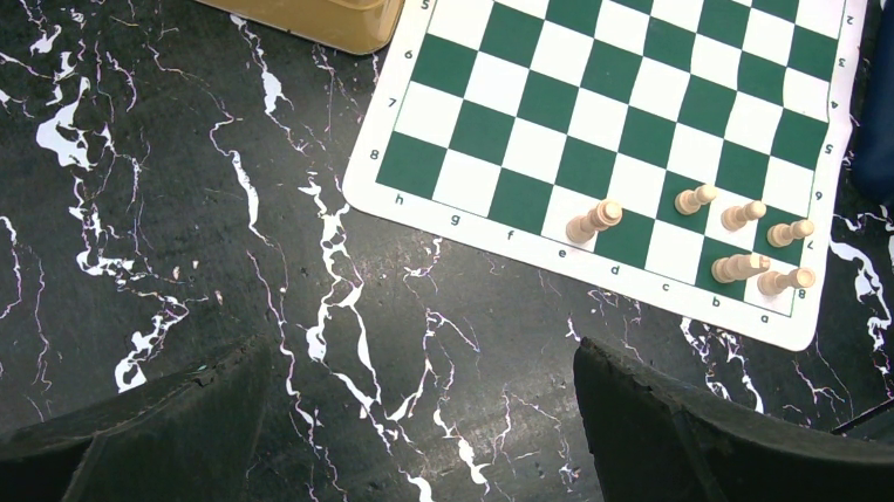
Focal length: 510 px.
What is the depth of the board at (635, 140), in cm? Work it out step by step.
Actual size ≈ 33.6 cm
Opposite edges: (375, 94), (838, 177)
Size in the image = √((838 − 375)² + (177 − 94)²) = 470 px
Depth = focal length × actual size / size in the image = 510 × 33.6 / 470 = 36.5 cm
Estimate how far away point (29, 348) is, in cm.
28.1
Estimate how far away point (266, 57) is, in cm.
32.1
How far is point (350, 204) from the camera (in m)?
0.314
